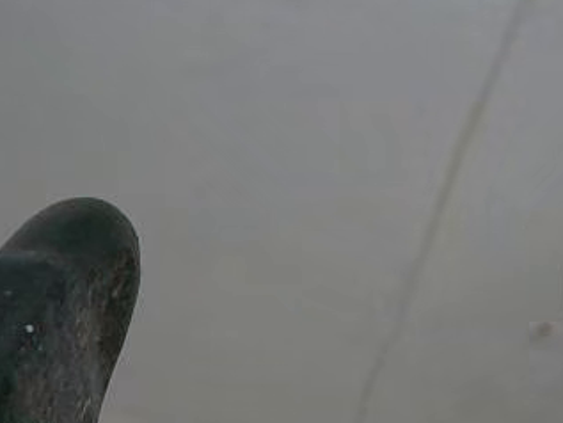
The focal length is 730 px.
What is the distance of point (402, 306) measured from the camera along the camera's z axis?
0.72m

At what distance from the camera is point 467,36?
54.9 cm

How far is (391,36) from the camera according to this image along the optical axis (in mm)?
559

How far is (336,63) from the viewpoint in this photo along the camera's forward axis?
58.0cm

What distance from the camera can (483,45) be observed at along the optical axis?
55.1 cm

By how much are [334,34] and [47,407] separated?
52.3cm

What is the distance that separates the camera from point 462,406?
0.79 meters

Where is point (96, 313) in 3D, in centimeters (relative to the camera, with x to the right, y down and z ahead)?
(-2.2, 1.2, 8.7)

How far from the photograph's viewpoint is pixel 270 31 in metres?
0.57

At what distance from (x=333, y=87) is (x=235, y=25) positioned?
0.310ft

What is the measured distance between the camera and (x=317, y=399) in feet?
2.65

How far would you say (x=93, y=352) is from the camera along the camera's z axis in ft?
0.28

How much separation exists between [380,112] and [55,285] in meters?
0.54

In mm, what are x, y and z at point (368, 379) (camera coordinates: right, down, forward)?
(96, 182, 783)

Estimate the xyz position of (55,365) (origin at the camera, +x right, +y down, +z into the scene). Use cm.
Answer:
(-2.2, 1.5, 7.3)

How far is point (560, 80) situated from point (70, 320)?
55.3cm

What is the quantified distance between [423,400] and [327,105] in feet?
1.21
